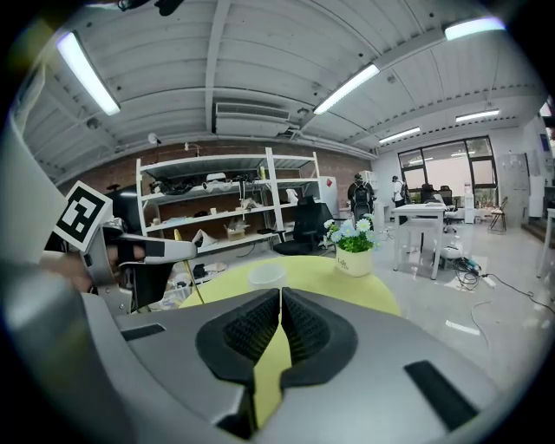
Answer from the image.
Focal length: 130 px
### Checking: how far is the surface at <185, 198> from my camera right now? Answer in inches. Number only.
79.0

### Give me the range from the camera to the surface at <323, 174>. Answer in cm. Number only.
362.3

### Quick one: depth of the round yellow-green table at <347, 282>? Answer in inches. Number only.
14.7

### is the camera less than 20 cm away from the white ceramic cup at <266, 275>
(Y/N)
N

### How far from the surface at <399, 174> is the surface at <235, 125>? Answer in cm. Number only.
583.5

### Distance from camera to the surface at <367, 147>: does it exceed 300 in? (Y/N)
N

